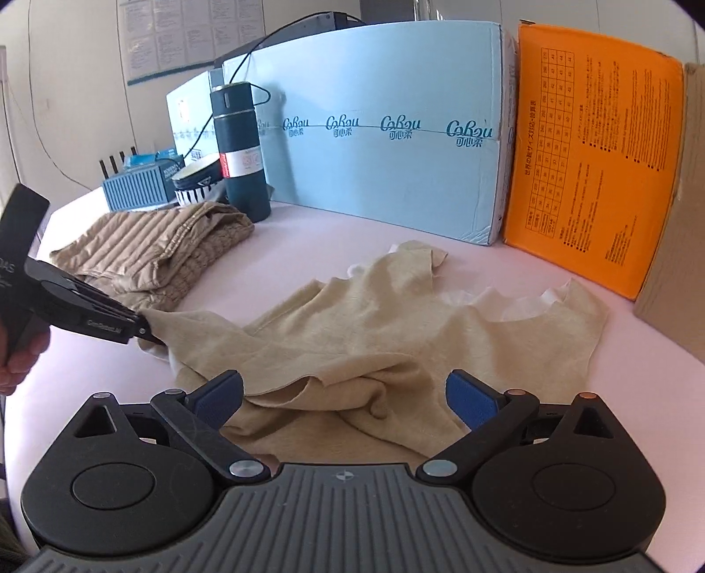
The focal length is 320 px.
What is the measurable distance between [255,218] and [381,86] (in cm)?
28.2

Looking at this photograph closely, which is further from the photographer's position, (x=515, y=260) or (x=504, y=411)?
(x=515, y=260)

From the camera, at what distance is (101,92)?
4.655 ft

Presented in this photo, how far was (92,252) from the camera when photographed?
0.427 metres

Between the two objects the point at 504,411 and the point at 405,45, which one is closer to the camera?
the point at 504,411

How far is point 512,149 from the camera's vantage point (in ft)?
1.101

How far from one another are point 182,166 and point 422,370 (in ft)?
2.548

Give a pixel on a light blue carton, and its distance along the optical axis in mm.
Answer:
(388, 146), 394 mm

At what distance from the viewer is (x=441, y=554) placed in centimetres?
3.5

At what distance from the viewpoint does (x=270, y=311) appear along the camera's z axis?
12.00 inches

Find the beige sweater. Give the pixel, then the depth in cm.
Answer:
(397, 335), 26.4 cm

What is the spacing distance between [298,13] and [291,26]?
2.662 meters

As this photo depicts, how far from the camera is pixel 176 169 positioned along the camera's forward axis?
0.697m

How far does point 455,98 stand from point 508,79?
7.0 cm

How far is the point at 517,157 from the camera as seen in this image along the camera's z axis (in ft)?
1.084

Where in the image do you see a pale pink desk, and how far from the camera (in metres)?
(353, 229), 0.458 metres

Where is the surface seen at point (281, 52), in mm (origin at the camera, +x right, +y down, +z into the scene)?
(-92, -365, 395)

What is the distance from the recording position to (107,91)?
1451mm

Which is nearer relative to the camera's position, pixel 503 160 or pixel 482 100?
pixel 482 100

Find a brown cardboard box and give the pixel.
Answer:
(674, 247)

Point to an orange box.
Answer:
(591,172)

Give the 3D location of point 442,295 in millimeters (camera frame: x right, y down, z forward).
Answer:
(102, 3, 321)
